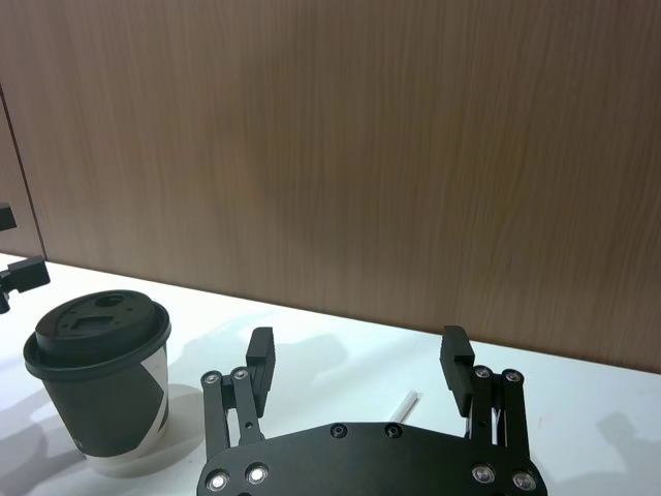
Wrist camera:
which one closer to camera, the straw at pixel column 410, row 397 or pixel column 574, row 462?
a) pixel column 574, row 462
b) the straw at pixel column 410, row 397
a
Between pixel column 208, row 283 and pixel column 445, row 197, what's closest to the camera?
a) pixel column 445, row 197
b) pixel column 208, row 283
a
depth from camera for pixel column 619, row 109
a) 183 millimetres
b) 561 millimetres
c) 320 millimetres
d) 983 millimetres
c
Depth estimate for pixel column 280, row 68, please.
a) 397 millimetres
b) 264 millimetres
a
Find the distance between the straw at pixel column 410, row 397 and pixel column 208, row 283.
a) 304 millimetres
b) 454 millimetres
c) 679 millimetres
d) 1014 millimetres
a
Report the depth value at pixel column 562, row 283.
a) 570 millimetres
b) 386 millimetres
b
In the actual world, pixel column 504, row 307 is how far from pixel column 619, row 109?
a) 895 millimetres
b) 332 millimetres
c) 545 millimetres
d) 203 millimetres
d
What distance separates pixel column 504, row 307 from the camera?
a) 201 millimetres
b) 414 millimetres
b
